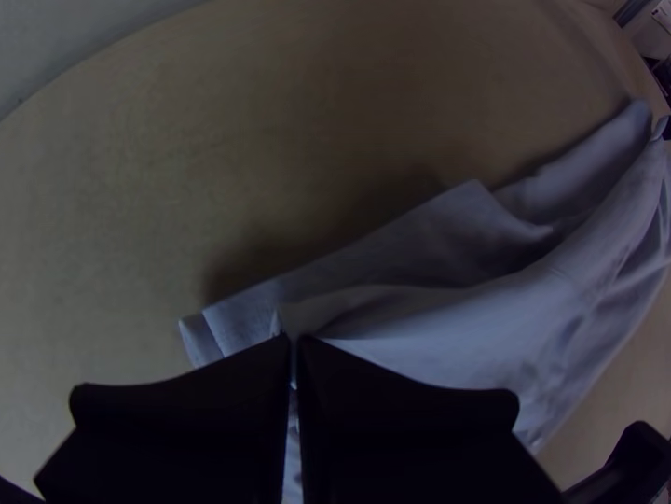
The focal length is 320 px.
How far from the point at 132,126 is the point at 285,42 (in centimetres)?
13.0

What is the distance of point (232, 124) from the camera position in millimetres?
186

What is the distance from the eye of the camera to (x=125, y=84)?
0.18m

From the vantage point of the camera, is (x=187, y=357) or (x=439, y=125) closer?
(x=187, y=357)

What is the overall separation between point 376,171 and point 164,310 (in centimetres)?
15.3

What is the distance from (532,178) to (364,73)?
0.492 ft

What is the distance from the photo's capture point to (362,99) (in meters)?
0.21

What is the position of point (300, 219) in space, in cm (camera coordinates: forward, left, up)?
(18.4, 2.0, 1.8)

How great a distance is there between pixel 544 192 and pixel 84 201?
329 mm

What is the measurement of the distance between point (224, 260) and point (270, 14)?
20.9cm

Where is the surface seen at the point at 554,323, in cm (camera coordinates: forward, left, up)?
(18.4, -15.6, -4.8)

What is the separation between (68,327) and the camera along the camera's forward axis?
148mm

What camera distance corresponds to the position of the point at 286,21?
0.21 m

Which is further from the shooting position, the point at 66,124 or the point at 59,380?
the point at 66,124

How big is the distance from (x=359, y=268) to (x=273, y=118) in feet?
0.36

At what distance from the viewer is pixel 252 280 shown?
0.17 m

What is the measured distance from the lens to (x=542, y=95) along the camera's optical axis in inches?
9.67

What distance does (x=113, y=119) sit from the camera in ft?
0.56

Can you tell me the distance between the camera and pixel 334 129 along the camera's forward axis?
0.20 metres

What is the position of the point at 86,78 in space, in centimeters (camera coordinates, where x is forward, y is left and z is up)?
(17.3, 19.5, 14.4)
